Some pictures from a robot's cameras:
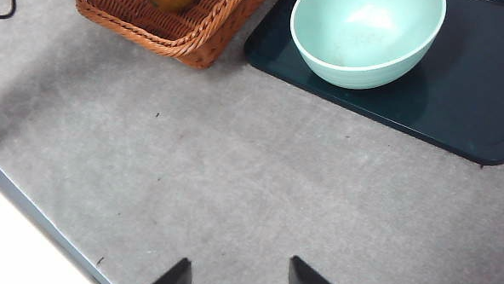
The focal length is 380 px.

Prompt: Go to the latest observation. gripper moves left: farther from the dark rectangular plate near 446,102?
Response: Yes

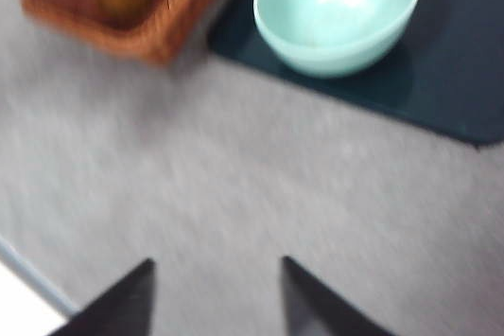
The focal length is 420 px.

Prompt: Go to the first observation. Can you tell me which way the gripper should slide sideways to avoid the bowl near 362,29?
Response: left

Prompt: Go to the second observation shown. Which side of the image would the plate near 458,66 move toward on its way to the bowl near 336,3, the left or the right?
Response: left

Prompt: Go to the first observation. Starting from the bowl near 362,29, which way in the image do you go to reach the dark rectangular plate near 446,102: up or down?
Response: down

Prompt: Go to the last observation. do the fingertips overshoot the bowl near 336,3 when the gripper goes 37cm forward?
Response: Yes

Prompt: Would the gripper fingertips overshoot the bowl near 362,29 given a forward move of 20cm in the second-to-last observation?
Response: No

